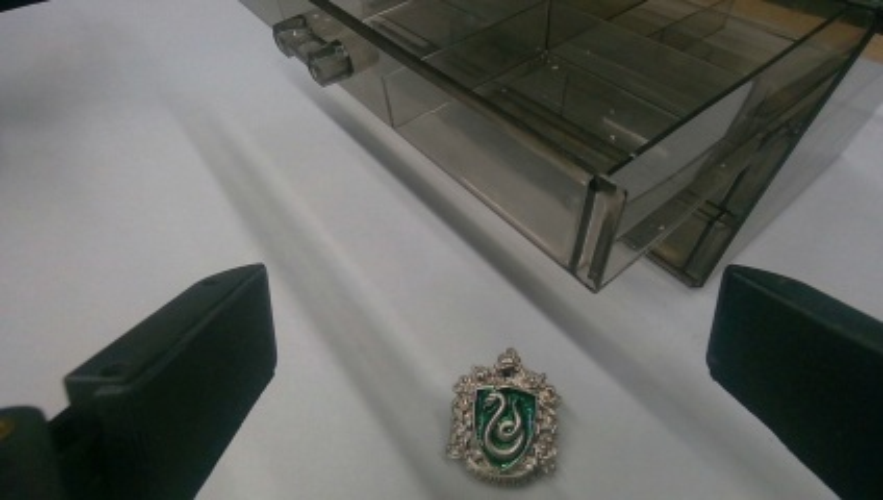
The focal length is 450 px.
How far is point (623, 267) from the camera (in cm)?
9.9
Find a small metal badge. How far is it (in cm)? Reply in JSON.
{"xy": [505, 421], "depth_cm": 13.6}
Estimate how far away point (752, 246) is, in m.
0.188
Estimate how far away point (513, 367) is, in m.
0.142
